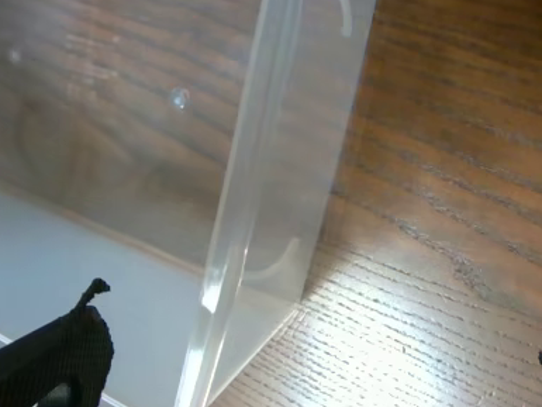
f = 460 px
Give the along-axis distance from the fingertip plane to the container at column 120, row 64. About 167 mm, forward only.
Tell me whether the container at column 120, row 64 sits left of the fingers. yes
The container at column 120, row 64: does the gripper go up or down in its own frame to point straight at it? Move the gripper up.
